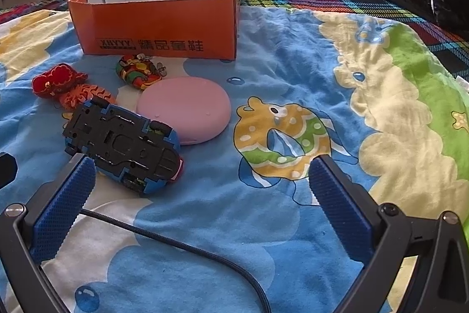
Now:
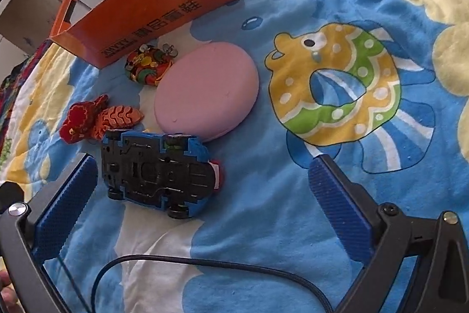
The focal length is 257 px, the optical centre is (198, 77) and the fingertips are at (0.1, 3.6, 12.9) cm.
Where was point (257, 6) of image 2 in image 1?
[243, 72]
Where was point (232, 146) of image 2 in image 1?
[194, 155]
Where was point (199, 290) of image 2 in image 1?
[130, 260]
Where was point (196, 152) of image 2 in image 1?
[174, 141]
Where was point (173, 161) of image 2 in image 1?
[150, 141]
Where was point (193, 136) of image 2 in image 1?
[175, 130]
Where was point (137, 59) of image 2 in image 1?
[132, 61]
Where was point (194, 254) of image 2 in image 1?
[137, 225]
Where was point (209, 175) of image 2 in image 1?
[176, 165]
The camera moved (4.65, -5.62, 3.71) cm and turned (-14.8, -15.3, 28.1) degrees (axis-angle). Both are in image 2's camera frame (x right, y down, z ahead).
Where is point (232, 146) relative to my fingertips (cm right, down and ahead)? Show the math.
Same point in image 1: (194, 155)
Lens distortion: small
Without the rotation = (194, 155) rotated by (14.8, 15.3, -28.1) degrees = (282, 66)
Shift in y = 66 − 146 = -80 px
Pixels from centre = 66 − 77 = -11 px
Depth = (focal length × move down − pixels from centre × move ahead) ÷ shift = (257 × (-5.62) − (-11) × 3.71) ÷ (-80) = (-1444.34 − (-40.81)) ÷ (-80) = -1403.53 ÷ (-80) = 17.5 cm
Right of the camera ≈ 2.4 cm
Down from the camera ≈ 4.9 cm
Offset = (right, down, depth) − fingertips = (2.4, 4.9, 17.5) − (0.1, 3.6, 12.9) = (2.3, 1.3, 4.6) cm
Would the fingertips close on that exact spot? no
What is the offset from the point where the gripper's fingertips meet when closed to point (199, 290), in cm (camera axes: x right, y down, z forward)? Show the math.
Same point in image 1: (130, 260)
Lens distortion: too large to triangulate
Estimated depth ≈ 12.5 cm
Right of the camera ≈ 0.0 cm
Down from the camera ≈ 13.9 cm
Offset = (right, down, depth) − fingertips = (0.0, 13.9, 12.5) − (0.1, 3.6, 12.9) = (-0.1, 10.3, -0.4) cm
Would the fingertips close on that exact spot? no
